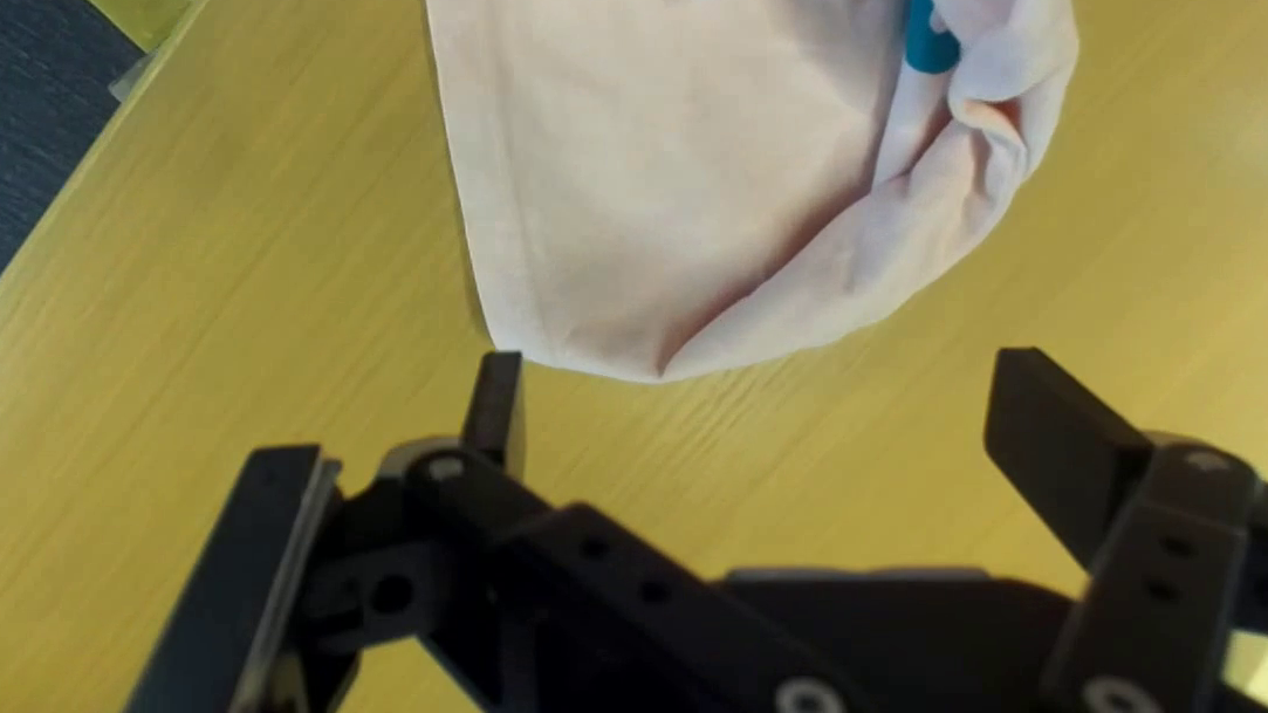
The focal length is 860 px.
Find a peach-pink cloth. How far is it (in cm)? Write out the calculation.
Pixel: (678, 128)
Opposite edges: (446, 127), (1055, 127)
Apparent span = 1055 - 446 = 609 px
True span ≈ 18.8 cm
Depth = focal length * true span / apparent span = 860 * 18.8 / 609 = 26.5 cm
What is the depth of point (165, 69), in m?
0.240
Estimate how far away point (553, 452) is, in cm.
31.6
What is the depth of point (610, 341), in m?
0.297
